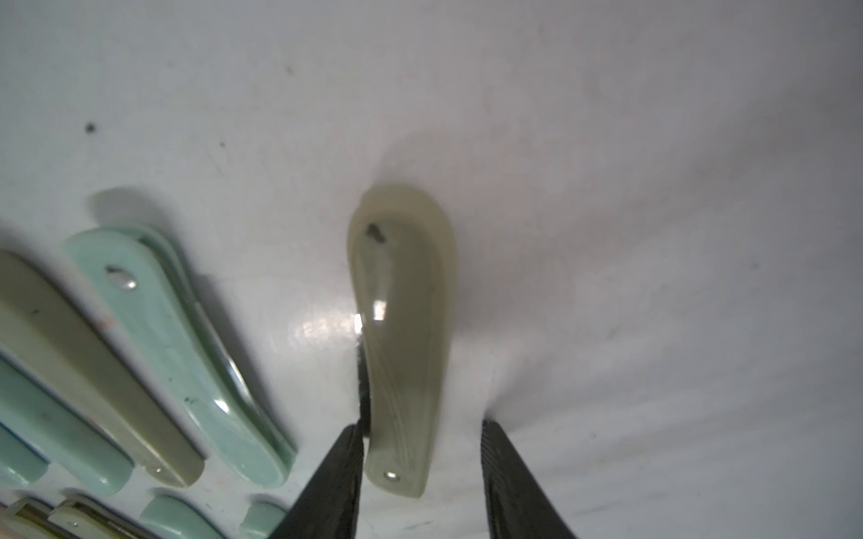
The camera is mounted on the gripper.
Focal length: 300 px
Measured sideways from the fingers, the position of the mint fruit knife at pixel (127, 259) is 0.069 metres to the left.
